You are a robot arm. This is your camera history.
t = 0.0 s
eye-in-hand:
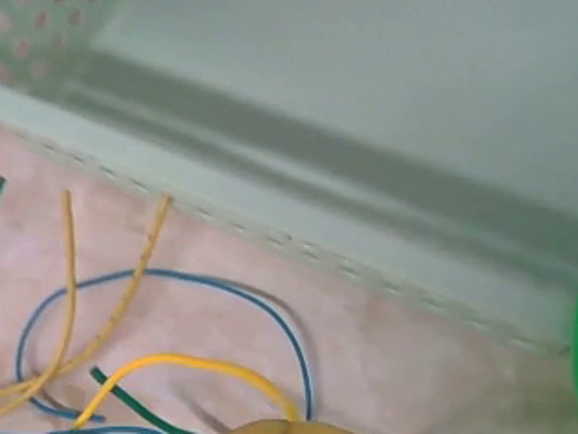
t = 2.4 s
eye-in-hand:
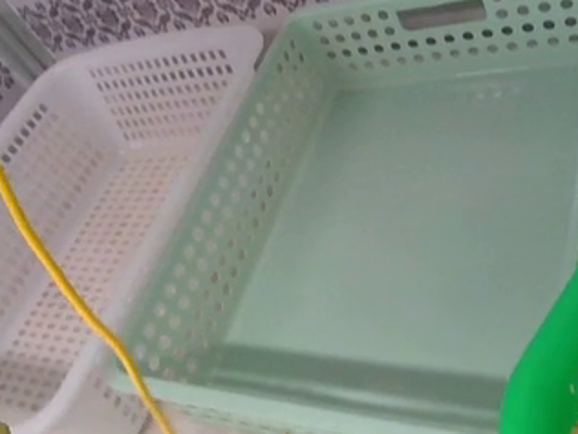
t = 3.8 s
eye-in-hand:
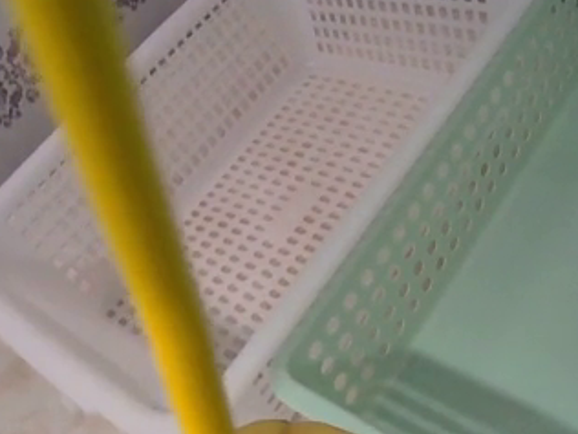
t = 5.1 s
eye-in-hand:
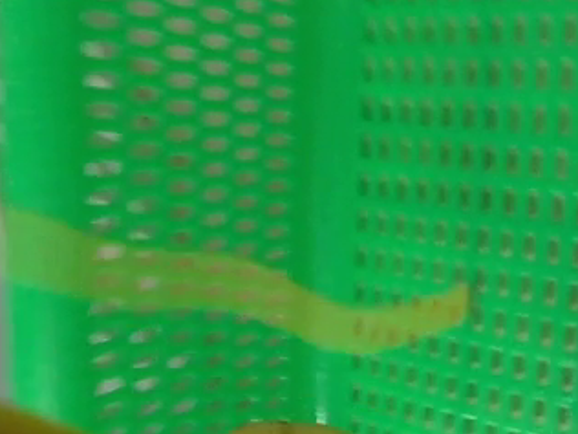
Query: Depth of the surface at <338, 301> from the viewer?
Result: 235 millimeters.
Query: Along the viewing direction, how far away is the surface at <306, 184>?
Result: 225 millimeters.
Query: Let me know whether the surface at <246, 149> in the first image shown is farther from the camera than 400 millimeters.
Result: Nope.
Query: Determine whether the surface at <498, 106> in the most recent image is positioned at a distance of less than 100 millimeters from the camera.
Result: Nope.
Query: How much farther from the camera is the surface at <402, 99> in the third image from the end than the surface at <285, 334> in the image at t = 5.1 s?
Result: 345 millimeters.
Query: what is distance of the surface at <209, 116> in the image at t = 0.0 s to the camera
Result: 309 millimeters.
